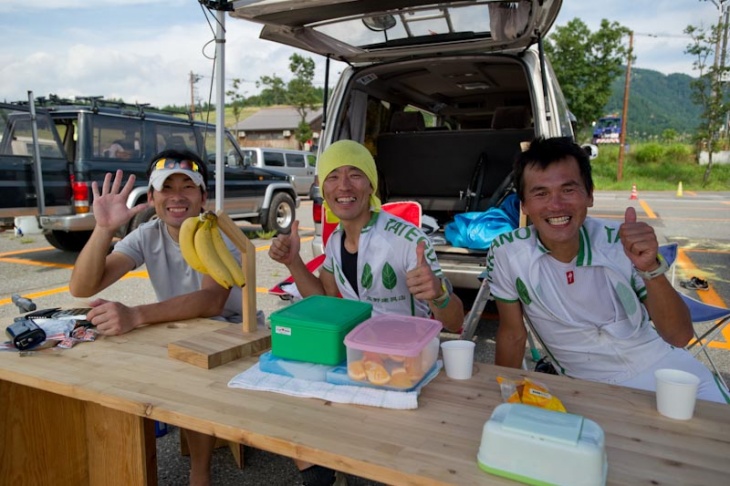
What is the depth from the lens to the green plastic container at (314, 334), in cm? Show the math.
Opposite edges: (268, 316), (371, 316)
True size across the view: about 32.3 cm
Apparent size = 371 - 268 = 103 px
Focal length: about 520 px
Depth = focal length * true size / apparent size = 520 * 32.3 / 103 = 163.1 cm
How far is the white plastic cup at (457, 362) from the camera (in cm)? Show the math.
Opposite edges: (457, 339), (457, 380)
True size across the view: about 12.7 cm
Apparent size = 380 - 339 = 41 px
Depth = focal length * true size / apparent size = 520 * 12.7 / 41 = 161.1 cm
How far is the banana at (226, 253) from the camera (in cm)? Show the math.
Opposite edges: (213, 226), (241, 287)
True size across the view: about 25.8 cm
Apparent size = sqrt((241 - 213)^2 + (287 - 226)^2) = 67 px
Depth = focal length * true size / apparent size = 520 * 25.8 / 67 = 200.2 cm
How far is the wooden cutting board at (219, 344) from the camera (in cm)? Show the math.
Opposite edges: (171, 358), (268, 330)
True size across the view: about 36.2 cm
Apparent size = sqrt((268 - 171)^2 + (358 - 330)^2) = 101 px
Depth = focal length * true size / apparent size = 520 * 36.2 / 101 = 186.4 cm
